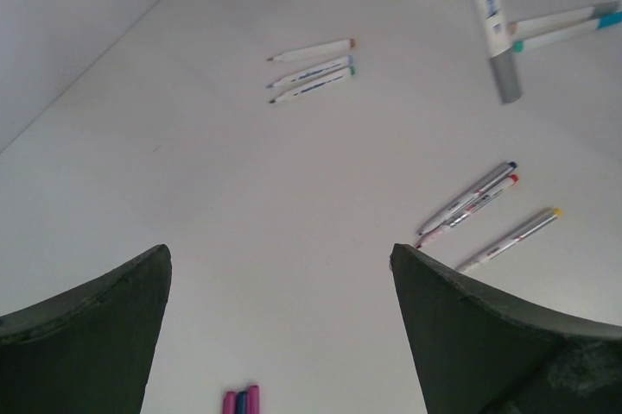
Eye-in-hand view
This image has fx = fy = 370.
How far off are the gripper fingertips from the white pen at column 506, row 167?
36.1 centimeters.
